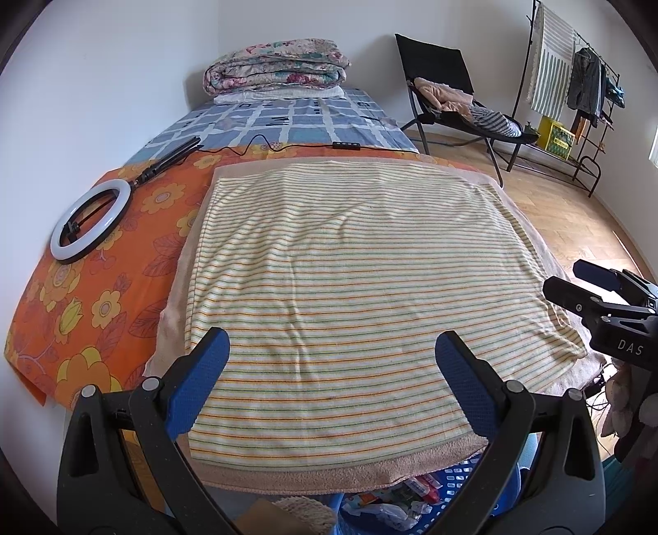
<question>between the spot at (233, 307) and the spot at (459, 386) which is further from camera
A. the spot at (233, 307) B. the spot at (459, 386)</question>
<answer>A. the spot at (233, 307)</answer>
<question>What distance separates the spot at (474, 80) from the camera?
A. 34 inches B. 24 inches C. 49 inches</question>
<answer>C. 49 inches</answer>
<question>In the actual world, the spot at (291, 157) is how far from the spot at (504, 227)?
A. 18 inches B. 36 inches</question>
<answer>A. 18 inches</answer>
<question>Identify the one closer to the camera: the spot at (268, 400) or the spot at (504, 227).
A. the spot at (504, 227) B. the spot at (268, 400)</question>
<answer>B. the spot at (268, 400)</answer>
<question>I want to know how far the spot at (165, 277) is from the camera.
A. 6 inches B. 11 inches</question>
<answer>B. 11 inches</answer>
